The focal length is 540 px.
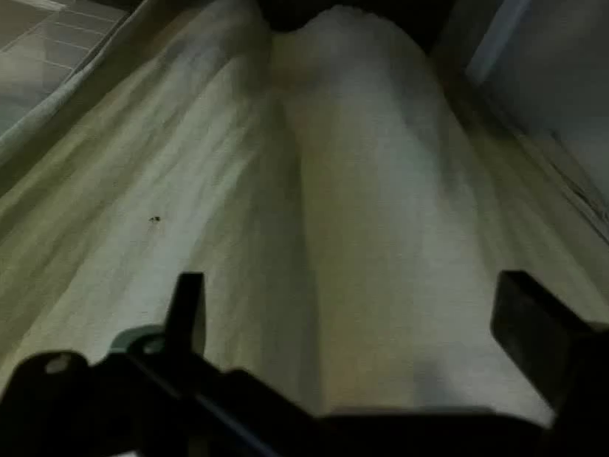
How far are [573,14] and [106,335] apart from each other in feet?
3.570

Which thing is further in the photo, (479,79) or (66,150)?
(479,79)

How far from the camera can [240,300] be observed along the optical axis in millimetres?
342

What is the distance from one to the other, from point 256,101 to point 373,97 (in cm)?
20.2

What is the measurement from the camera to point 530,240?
0.587m

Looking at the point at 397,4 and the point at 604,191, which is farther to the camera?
the point at 397,4

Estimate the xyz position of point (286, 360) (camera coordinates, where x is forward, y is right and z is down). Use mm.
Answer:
(359, -13, 87)

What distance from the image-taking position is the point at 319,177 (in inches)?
25.91

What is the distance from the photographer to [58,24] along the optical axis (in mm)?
1049

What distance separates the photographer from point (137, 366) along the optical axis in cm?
10.8

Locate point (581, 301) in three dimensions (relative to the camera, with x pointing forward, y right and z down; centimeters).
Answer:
(53.3, 25.5, 6.8)

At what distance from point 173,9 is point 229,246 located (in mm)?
793

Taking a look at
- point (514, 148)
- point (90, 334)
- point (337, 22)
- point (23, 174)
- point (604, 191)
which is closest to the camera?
point (90, 334)

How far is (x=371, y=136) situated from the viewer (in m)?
0.696

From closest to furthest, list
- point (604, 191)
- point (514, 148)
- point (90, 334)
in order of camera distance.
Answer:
point (90, 334)
point (604, 191)
point (514, 148)

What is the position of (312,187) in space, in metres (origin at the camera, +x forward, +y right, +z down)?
(0.642, 0.008, -0.048)

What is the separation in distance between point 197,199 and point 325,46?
684mm

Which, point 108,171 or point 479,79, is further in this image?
point 479,79

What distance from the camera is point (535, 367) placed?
0.480 feet

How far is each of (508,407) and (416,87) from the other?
1.820 ft

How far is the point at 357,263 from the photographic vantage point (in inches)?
20.13

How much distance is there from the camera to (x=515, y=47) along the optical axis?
1.257m

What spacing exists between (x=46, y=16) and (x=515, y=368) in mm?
1100
